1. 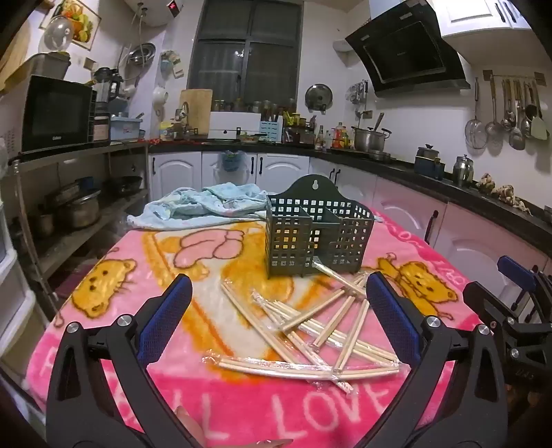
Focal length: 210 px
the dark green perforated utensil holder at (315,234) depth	33.4 centimeters
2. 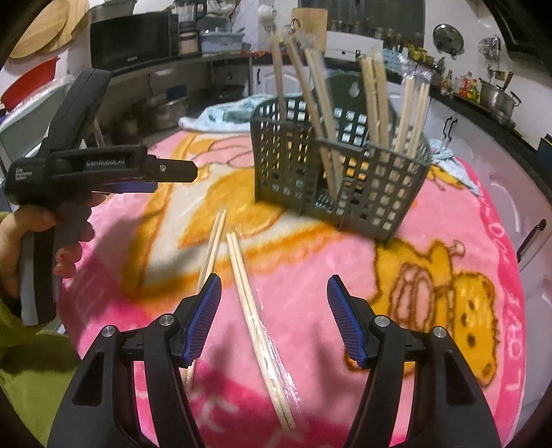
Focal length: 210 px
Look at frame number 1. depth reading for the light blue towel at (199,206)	54.8 centimeters
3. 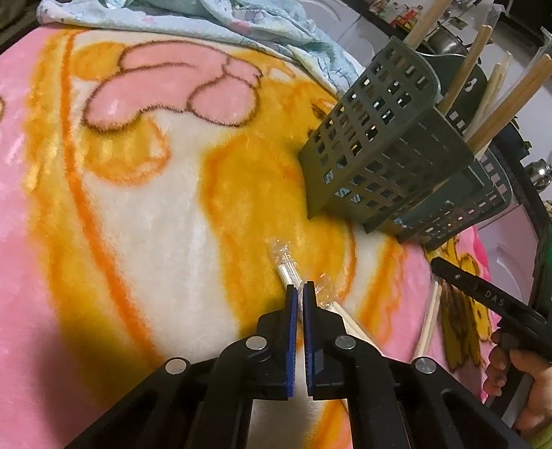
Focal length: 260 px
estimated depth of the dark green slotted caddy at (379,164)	13.8 centimeters
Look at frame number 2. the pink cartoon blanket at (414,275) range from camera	18.7 centimeters
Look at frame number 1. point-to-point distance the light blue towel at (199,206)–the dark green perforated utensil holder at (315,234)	34.7 centimeters
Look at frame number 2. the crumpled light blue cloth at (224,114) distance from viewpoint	46.4 centimeters
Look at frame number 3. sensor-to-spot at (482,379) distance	20.1 centimeters
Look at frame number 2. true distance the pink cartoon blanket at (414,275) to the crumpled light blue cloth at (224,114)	51.2 centimeters
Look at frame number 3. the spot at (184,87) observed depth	17.4 centimeters
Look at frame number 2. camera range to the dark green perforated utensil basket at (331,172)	20.2 centimeters
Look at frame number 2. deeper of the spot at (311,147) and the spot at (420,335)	The spot at (311,147)
